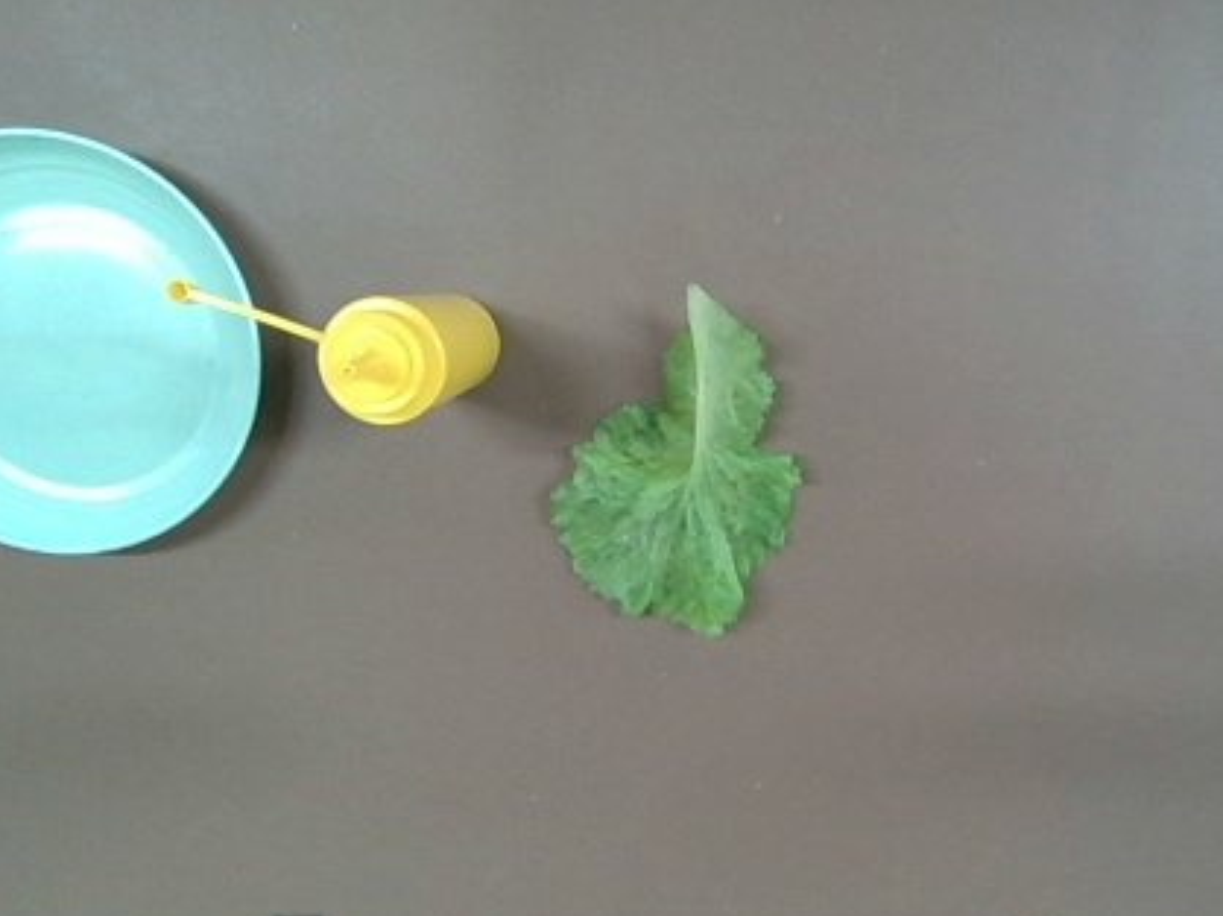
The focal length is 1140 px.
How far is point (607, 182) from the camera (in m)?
0.550
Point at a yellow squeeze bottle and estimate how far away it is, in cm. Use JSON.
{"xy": [411, 352], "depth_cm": 41.8}
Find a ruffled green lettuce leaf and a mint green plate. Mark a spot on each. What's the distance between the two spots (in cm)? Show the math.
Ruffled green lettuce leaf: at (680, 481), depth ≈ 56.3 cm
Mint green plate: at (21, 332), depth ≈ 54.8 cm
Gap in the image plane ≈ 32.9 cm
Depth gap = 56.3 − 54.8 = 1.5 cm
Distance = √(gap in the image plane² + depth gap²) = √(32.9² + 1.5²) = 32.9 cm
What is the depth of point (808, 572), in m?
0.594
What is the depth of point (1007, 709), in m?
0.614
